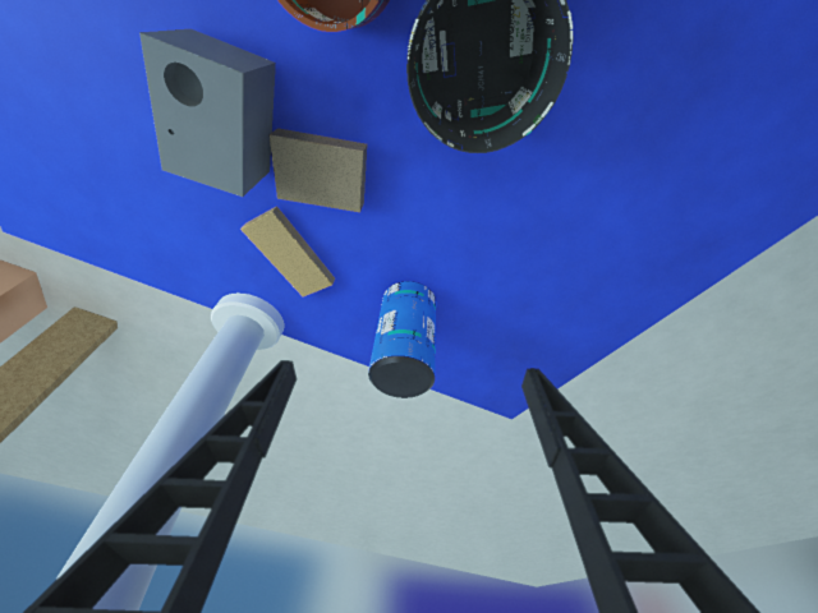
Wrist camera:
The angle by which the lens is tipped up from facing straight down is 42 degrees.
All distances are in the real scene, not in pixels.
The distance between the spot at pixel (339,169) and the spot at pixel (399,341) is 6.5 in.
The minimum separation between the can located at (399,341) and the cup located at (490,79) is 6.6 in.
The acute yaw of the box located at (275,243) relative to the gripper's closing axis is 61 degrees.
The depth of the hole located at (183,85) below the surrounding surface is 0.5 in.
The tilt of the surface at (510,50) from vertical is 90 degrees.
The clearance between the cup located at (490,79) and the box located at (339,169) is 2.5 in.
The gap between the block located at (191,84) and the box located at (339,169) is 0.2 in.
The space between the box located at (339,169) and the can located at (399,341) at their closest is 4.0 in.
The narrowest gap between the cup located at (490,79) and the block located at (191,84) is 4.3 in.
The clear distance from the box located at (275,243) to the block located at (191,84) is 1.3 in.
